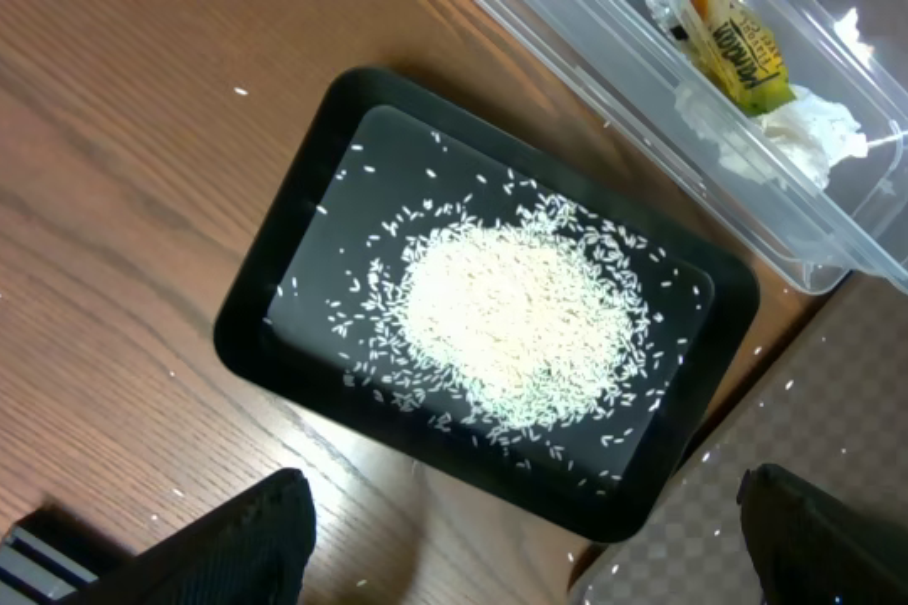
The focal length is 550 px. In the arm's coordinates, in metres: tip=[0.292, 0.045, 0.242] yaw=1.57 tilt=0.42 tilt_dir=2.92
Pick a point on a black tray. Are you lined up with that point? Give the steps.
Black tray: at (443, 158)
Where the gripper would land: (483, 336)
Gap right in the picture ≈ -0.026 m
Gap up in the picture ≈ 0.110 m
Picture right, in the arm's axes = (cos(yaw), sin(yaw)) = (cos(1.57), sin(1.57)) = (0.001, 1.000)
Picture up, in the arm's axes = (-sin(yaw), cos(yaw)) = (-1.000, 0.001)
Move = gap right × picture right + gap up × picture up = -0.026 × (0.001, 1.000) + 0.110 × (-1.000, 0.001) = (-0.110, -0.026) m
Target = tip + move = (0.292, 0.045) + (-0.110, -0.026) = (0.182, 0.019) m
Distance to move = √((-0.110)² + (-0.026)²) = 0.113 m
Lined up (within 0.02 m)? 0.113 ≥ 0.02, so no
